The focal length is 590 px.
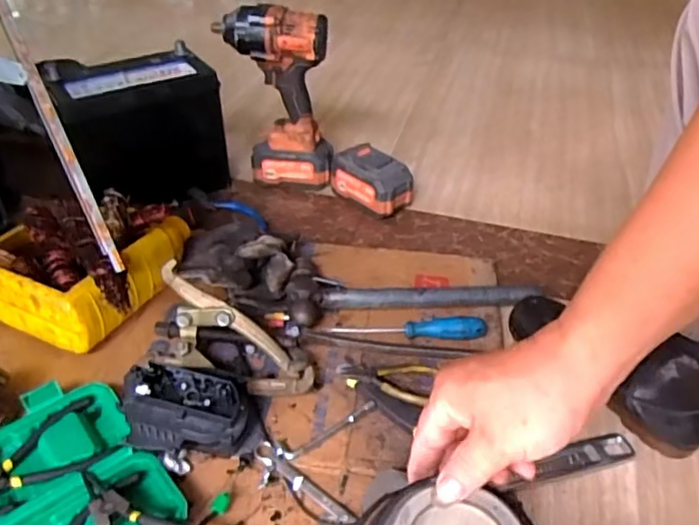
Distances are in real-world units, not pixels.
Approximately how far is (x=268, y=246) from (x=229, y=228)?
0.389 ft

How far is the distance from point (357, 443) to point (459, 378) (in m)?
0.312

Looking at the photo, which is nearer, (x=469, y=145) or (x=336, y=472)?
(x=336, y=472)

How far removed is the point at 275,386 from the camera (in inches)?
25.81

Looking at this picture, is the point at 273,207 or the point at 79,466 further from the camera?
the point at 273,207

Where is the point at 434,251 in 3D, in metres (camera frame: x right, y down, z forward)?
(0.127, -0.016, 0.888)

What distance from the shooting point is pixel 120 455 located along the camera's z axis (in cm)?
58.3

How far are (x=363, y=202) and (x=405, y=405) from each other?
1.383 ft

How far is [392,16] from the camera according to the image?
184.2cm

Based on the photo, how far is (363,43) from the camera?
1.669 metres

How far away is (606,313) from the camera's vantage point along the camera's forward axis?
1.002 feet

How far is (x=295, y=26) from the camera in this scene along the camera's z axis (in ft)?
2.839

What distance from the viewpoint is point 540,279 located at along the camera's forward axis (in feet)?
2.807

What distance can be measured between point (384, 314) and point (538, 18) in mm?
1464

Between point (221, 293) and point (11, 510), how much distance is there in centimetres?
33.6

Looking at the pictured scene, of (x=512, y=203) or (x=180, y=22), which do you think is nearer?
(x=512, y=203)

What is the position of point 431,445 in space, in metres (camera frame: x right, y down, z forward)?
(0.050, 0.113, 0.365)

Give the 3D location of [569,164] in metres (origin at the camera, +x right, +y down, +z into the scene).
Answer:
(0.424, -0.188, 1.141)

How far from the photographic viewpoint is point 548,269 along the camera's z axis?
87.0 centimetres

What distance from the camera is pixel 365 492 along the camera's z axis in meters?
0.579

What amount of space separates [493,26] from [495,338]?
1.312 m

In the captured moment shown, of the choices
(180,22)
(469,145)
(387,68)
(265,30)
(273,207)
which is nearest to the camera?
(265,30)

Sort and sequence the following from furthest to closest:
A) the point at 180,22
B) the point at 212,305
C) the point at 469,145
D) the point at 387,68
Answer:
the point at 180,22 > the point at 387,68 > the point at 469,145 > the point at 212,305
